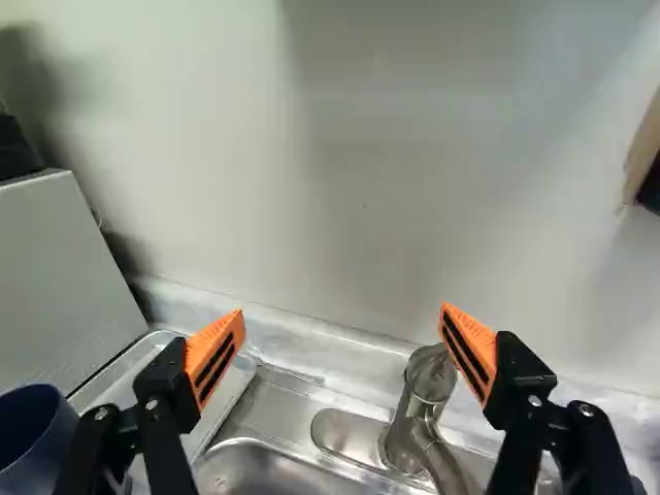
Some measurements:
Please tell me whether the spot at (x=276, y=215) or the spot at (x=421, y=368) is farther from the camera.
the spot at (x=276, y=215)
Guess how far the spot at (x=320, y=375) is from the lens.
approximately 0.424 metres
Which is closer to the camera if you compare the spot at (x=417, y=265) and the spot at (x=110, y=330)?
the spot at (x=417, y=265)
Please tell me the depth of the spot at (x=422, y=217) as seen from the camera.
approximately 0.280 metres
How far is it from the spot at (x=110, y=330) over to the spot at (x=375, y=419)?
approximately 0.443 metres
